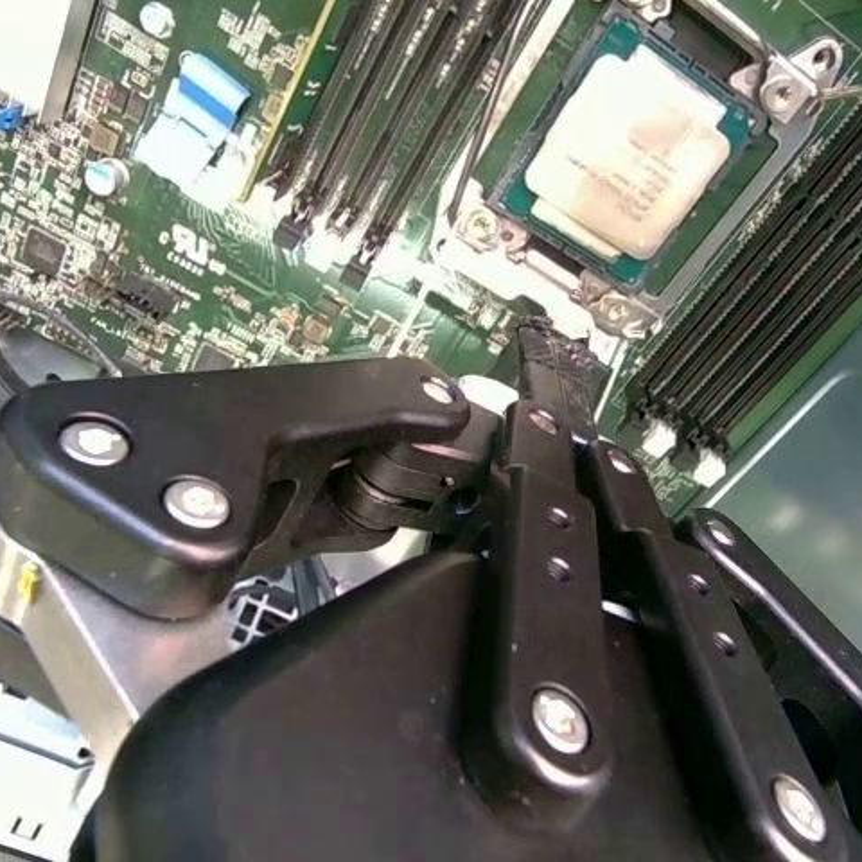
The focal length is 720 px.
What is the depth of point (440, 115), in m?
0.187
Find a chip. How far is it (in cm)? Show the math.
Pixel: (42, 252)
Edge pixels: (23, 243), (62, 265)
Apparent size = sqrt((62 - 23)^2 + (265 - 243)^2) = 45 px
True size: about 1.3 cm
Distance from the camera = focal length * true size / apparent size = 720 * 1.3 / 45 = 20.8 cm
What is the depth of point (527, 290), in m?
0.203
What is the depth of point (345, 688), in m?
0.063
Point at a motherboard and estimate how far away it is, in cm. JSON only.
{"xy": [316, 198], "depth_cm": 19.5}
